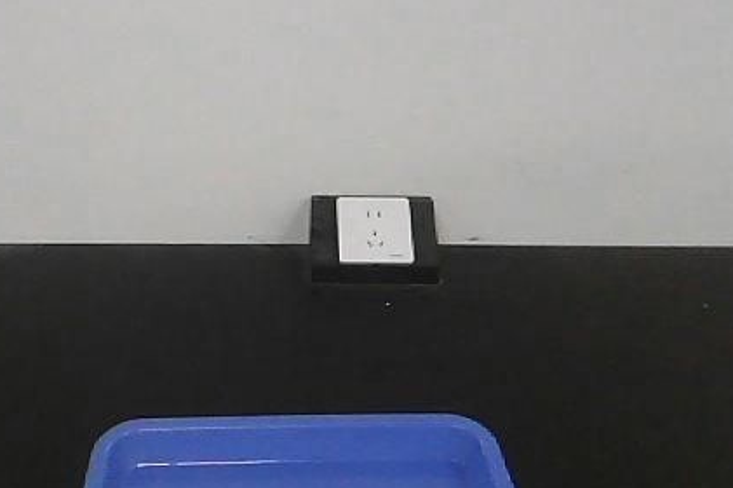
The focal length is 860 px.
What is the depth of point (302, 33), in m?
0.951
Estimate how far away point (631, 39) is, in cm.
96.0
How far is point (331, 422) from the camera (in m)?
0.730
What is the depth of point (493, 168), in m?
1.013
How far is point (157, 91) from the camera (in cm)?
98.0
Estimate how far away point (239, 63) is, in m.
0.966
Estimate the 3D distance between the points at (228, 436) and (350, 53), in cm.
45.1
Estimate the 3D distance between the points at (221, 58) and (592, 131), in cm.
44.1
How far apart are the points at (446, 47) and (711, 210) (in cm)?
39.8
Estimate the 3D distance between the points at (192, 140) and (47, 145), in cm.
17.0
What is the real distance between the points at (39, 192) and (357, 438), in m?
0.512
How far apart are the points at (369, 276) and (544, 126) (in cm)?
26.8
